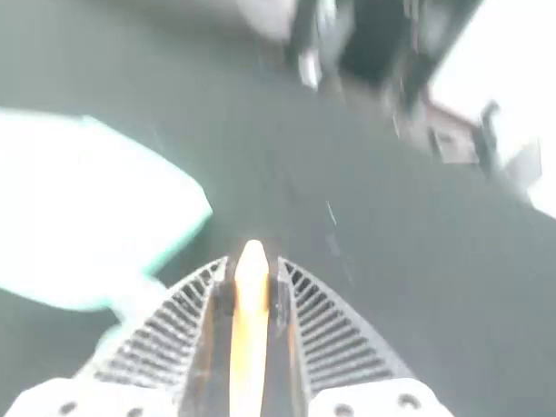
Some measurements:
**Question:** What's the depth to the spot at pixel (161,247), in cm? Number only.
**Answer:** 30.4

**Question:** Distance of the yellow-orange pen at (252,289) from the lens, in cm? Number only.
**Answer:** 12.3

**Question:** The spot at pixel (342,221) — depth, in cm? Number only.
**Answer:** 39.4

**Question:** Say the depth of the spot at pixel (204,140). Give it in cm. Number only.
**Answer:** 41.8

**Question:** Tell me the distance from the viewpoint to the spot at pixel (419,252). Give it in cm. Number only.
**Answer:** 39.0

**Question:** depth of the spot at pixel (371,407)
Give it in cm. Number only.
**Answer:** 7.5

